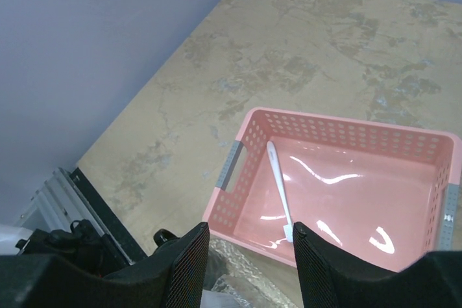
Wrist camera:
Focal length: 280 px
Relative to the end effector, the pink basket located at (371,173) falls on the right.
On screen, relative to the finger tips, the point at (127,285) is lower.
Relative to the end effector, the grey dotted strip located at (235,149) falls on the left.
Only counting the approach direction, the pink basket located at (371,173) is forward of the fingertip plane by 8in.
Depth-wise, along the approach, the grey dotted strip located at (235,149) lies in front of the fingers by 10in.
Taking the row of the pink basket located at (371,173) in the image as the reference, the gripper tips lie below it.
